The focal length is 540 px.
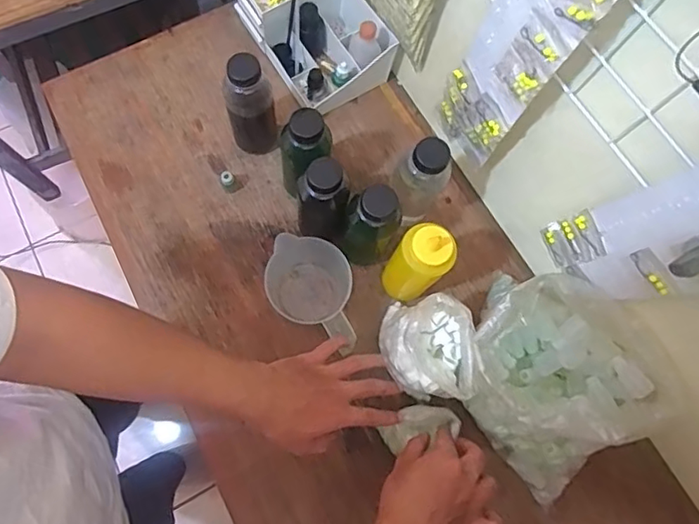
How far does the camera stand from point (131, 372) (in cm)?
43.0

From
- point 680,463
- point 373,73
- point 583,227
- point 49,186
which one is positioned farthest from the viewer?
point 49,186

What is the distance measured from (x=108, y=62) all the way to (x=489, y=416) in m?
0.726

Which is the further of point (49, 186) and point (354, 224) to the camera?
point (49, 186)

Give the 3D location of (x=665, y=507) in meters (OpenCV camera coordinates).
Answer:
(0.366, 0.281, 0.707)

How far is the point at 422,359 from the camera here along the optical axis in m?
0.617

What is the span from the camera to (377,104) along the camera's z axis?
2.613ft

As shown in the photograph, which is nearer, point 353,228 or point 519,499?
point 353,228

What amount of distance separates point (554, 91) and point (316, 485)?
0.522 meters

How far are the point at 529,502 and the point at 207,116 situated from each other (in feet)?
2.167

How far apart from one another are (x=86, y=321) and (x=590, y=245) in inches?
19.62

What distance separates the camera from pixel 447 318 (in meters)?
0.646

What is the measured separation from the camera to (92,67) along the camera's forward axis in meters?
0.773

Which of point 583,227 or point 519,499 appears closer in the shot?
point 583,227

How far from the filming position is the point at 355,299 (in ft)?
2.417

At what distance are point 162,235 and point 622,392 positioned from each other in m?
0.596

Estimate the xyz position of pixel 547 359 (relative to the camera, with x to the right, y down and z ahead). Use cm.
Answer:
(22.5, 10.7, 66.5)

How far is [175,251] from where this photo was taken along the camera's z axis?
73.1cm

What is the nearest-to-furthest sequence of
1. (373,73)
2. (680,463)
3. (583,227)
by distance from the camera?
1. (583,227)
2. (680,463)
3. (373,73)

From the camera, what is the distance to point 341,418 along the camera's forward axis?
0.587 m

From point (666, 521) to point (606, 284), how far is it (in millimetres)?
307

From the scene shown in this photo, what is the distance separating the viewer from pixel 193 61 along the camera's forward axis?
79.5cm

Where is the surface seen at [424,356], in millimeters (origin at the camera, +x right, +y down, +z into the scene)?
(78, 100, 616)
